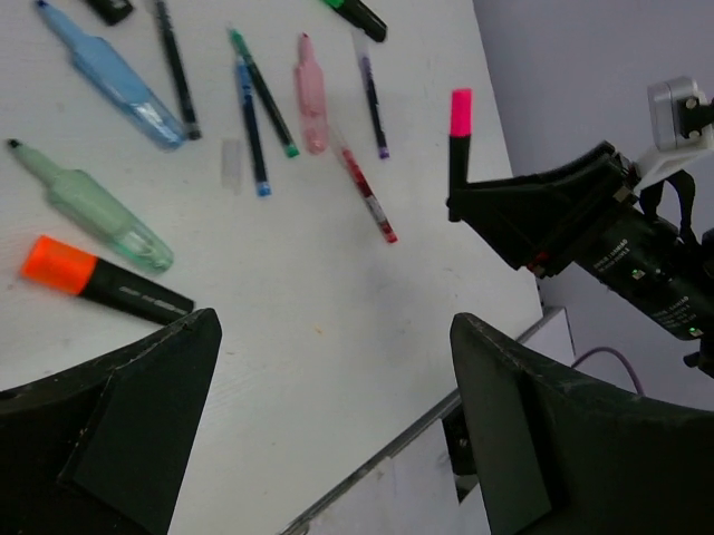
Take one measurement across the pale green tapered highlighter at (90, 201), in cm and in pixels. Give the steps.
Actual span ≈ 2.7 cm
Opposite edges: (76, 221), (102, 186)
Span in pixels = sqrt((102 - 76)^2 + (221 - 186)^2) = 44 px
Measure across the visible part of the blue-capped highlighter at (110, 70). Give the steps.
Actual span ≈ 2.6 cm
Opposite edges: (95, 86), (122, 59)
Span in pixels = sqrt((122 - 95)^2 + (86 - 59)^2) = 38 px
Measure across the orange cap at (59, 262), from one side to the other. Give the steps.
Actual span ≈ 2.6 cm
Opposite edges: (50, 286), (67, 245)
Span in pixels = sqrt((67 - 50)^2 + (286 - 245)^2) = 44 px
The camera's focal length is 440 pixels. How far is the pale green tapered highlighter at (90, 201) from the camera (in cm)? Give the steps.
Depth = focal length * actual span / span in pixels = 440 * 2.7 / 44 = 27.0 cm
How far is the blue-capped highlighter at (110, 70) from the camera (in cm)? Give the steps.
Depth = focal length * actual span / span in pixels = 440 * 2.6 / 38 = 30.1 cm
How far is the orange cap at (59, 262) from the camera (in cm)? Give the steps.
Depth = focal length * actual span / span in pixels = 440 * 2.6 / 44 = 26.0 cm
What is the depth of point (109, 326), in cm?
28.7
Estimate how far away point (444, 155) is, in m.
0.574
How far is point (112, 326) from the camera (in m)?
0.288
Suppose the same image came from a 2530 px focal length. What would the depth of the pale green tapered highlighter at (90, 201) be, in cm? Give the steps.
Depth = focal length * actual span / span in pixels = 2530 * 2.7 / 44 = 155.2 cm
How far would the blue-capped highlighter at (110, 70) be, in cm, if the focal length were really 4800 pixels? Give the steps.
Depth = focal length * actual span / span in pixels = 4800 * 2.6 / 38 = 328.4 cm
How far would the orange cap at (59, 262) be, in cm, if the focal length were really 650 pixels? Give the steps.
Depth = focal length * actual span / span in pixels = 650 * 2.6 / 44 = 38.4 cm
